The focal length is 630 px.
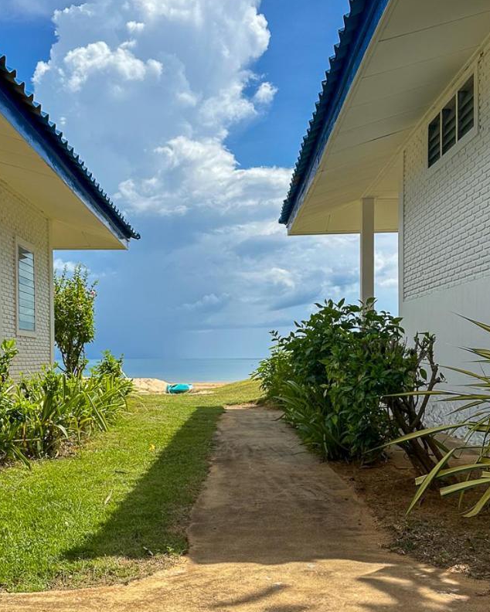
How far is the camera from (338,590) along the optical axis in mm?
3026

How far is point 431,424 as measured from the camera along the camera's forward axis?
891cm

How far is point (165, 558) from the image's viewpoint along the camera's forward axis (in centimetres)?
354

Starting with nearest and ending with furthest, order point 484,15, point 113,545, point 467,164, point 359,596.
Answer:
point 359,596 → point 113,545 → point 484,15 → point 467,164

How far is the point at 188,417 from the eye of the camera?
35.2 ft

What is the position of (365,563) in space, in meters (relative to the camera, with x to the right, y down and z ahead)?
(0.66, 1.43, 3.47)

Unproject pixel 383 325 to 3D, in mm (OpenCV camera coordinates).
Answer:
(1332, 196, 6151)

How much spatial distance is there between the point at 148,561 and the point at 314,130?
6.60 meters

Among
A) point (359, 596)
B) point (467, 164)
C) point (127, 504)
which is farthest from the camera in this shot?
point (467, 164)

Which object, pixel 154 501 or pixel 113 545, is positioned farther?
pixel 154 501

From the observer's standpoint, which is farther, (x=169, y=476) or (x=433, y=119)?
(x=433, y=119)

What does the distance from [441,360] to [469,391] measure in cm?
79

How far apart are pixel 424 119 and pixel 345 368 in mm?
4409

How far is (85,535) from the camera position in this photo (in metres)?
3.91

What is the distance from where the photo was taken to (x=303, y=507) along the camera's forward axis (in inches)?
187

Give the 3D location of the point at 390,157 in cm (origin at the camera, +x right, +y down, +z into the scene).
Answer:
(231, -236, 1026)

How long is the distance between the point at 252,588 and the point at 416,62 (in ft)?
17.6

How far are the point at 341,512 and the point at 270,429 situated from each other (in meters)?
4.54

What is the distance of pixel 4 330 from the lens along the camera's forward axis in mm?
10144

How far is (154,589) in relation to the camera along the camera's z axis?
3.07 metres

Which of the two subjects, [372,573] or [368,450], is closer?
[372,573]

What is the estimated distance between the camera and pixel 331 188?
11.1 m

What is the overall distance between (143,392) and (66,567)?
47.0 ft
